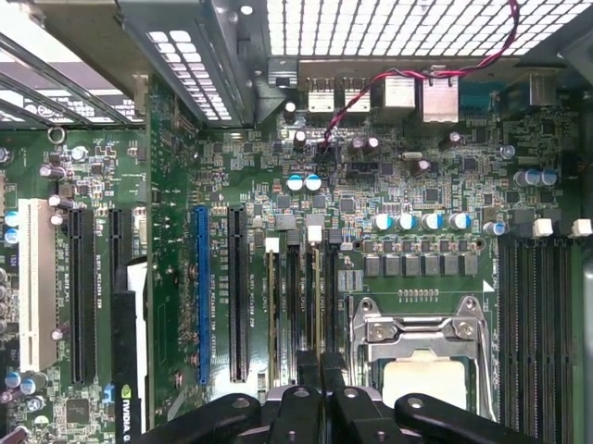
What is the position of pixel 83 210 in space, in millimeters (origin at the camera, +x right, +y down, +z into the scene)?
(-107, -9, 186)

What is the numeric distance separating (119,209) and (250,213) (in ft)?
0.218

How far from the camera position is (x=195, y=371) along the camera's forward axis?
174mm

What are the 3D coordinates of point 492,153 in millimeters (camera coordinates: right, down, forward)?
(107, -40, 197)

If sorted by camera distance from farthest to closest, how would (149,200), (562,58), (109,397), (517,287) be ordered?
1. (517,287)
2. (109,397)
3. (562,58)
4. (149,200)

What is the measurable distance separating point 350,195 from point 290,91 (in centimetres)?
6.2

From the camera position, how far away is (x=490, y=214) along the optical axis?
19.5cm

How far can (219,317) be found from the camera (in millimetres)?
194

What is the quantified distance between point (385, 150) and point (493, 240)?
7.6 centimetres

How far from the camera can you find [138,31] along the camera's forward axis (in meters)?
0.098

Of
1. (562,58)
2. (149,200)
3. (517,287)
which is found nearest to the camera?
(149,200)

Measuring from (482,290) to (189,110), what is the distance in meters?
0.175

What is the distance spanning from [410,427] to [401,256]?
0.377 feet

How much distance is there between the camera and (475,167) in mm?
197

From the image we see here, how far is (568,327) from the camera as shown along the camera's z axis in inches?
7.59

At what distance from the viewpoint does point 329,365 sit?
0.433 feet

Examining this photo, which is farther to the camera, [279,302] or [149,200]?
[279,302]

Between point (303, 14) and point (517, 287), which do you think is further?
point (517, 287)

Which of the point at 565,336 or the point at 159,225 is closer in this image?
the point at 159,225

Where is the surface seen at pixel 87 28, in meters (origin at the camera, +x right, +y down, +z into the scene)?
(-0.055, -0.053, 0.096)

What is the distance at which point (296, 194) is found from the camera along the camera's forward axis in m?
0.195

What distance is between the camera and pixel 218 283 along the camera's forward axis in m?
0.194

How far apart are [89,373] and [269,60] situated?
18.0 centimetres
